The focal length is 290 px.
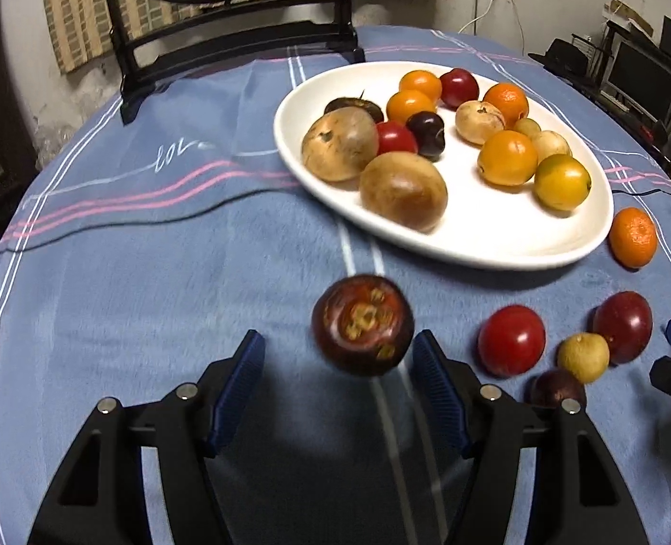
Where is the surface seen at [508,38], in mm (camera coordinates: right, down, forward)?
(747, -992, 786)

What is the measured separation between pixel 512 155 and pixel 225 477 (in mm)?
223

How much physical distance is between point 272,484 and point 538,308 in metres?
0.148

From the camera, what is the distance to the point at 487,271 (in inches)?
5.36

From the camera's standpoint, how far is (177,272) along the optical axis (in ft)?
0.474

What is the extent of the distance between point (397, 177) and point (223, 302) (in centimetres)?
10.1

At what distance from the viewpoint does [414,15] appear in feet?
2.427

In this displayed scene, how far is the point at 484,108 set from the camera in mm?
178

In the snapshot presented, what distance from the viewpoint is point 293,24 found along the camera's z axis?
0.316 meters

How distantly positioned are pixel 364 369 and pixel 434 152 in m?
0.146

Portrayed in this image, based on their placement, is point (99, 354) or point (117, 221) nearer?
point (99, 354)

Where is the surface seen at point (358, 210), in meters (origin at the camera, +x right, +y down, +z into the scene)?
(0.010, -0.026, 0.121)

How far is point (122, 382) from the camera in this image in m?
0.110

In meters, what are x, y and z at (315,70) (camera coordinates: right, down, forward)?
(-0.027, -0.268, 0.322)

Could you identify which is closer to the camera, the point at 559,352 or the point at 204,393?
the point at 204,393

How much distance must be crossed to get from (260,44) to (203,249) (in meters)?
0.366

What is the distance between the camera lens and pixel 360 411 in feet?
0.349

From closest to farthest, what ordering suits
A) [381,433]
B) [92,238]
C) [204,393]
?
[204,393] → [381,433] → [92,238]

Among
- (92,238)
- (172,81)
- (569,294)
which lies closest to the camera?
(569,294)

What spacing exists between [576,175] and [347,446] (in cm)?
19.2

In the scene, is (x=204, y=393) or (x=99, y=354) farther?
(x=99, y=354)

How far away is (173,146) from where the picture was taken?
0.653ft

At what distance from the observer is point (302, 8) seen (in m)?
0.695
